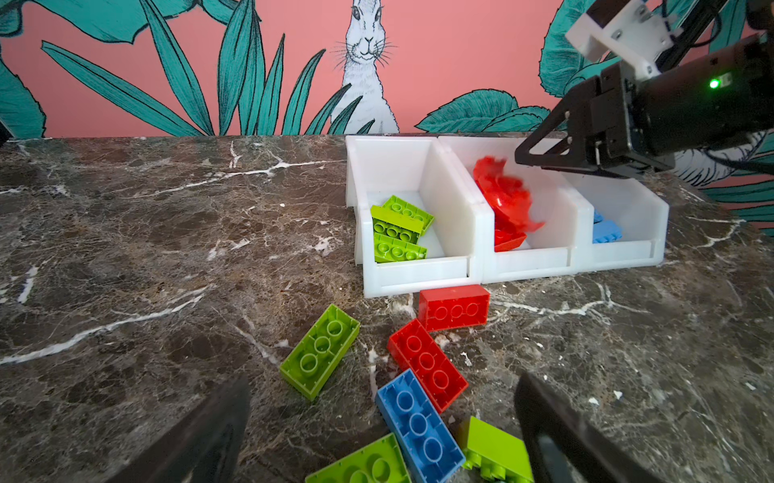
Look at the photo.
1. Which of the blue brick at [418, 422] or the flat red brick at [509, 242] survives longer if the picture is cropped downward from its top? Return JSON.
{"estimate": "the blue brick"}
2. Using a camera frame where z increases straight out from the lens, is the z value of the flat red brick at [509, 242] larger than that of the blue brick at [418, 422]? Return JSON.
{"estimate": "yes"}
